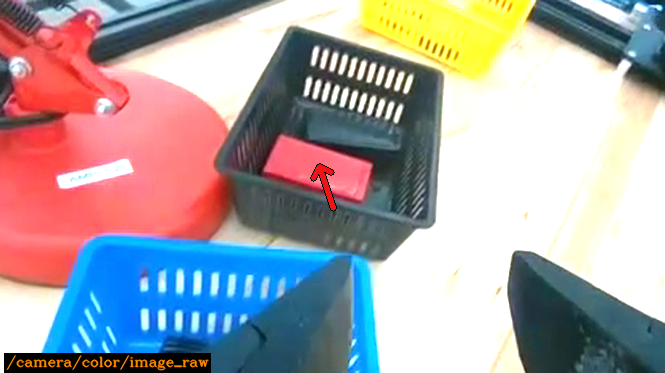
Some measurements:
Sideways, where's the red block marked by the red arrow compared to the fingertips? Estimate: 5.4 cm left.
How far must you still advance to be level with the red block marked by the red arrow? Approximately 20.7 cm.
